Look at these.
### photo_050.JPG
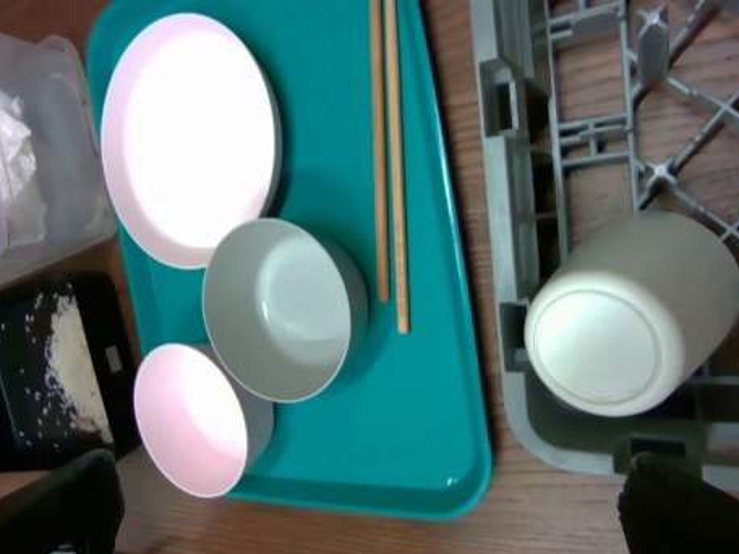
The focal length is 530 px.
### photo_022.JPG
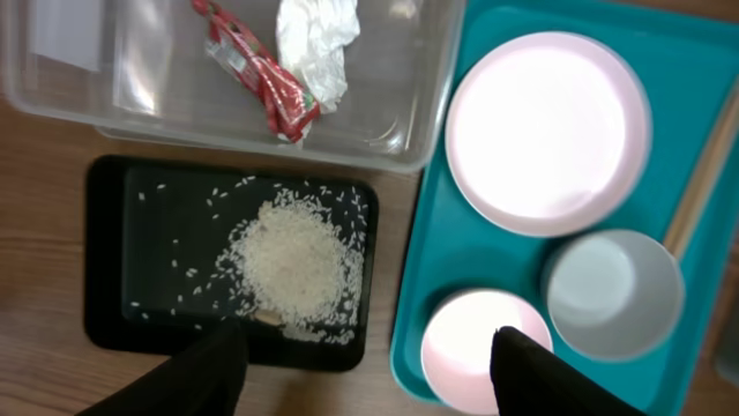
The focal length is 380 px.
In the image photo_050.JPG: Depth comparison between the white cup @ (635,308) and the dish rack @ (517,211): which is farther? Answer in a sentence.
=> Between the white cup @ (635,308) and the dish rack @ (517,211), the object deeper in the scene is the dish rack.
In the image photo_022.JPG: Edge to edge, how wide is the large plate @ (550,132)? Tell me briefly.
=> The large plate @ (550,132) is approximately 18.6 centimetres in width.
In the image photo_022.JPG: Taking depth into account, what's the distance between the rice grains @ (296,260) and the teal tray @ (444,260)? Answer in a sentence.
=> The direct distance between the rice grains @ (296,260) and the teal tray @ (444,260) works out to 14.9 centimetres.
